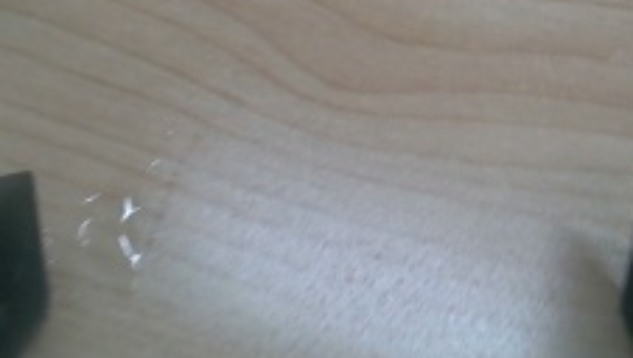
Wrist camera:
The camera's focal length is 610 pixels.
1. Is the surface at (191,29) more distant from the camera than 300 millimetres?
No.
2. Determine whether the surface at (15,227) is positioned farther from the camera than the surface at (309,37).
No.
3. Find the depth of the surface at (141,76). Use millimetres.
113
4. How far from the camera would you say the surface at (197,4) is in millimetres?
120
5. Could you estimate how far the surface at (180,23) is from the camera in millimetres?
118
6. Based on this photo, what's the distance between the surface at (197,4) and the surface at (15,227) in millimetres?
64
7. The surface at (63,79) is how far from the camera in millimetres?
112
